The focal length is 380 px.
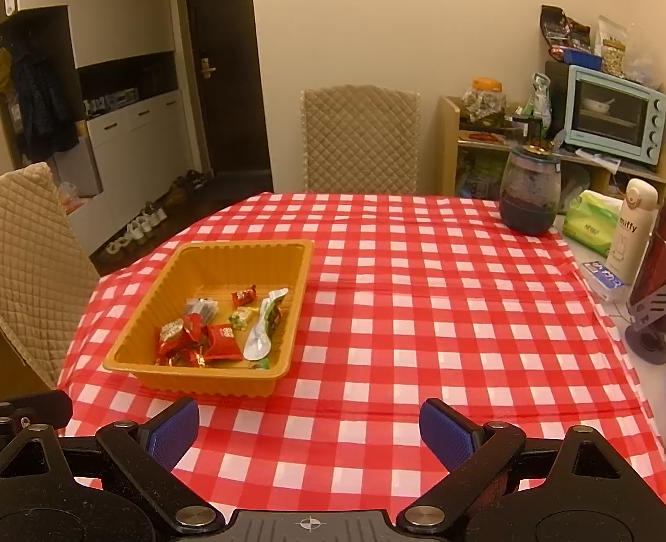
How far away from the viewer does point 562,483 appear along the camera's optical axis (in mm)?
58

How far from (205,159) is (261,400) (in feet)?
11.258

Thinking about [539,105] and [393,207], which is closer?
[393,207]

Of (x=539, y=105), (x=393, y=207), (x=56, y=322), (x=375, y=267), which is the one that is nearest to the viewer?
(x=375, y=267)

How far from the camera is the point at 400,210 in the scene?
0.831 metres

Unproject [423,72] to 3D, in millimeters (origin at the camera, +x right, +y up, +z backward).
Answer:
(378, 818, -1431)

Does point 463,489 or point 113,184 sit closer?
point 463,489

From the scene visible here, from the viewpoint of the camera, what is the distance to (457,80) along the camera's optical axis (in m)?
1.416

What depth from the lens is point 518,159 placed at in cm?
69.5

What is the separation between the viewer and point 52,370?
877 mm

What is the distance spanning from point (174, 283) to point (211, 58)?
321.4 cm

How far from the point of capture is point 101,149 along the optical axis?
2.146 meters

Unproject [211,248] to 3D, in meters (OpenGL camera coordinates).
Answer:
(-0.190, 0.038, -0.591)

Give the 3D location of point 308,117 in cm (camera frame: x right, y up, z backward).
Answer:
(-8.4, 57.1, -137.5)

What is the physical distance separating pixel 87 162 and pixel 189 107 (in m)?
1.308

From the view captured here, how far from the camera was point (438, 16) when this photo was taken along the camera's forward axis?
1.296 m

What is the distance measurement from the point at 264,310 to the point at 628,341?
1.803 ft

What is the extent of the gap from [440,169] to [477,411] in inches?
50.50

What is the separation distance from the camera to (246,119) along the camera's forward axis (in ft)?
10.603

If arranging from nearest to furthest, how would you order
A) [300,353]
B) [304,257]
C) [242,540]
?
[242,540] → [300,353] → [304,257]

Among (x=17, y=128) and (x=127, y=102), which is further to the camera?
(x=127, y=102)

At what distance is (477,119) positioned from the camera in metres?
1.305

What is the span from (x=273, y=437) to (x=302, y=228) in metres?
0.470
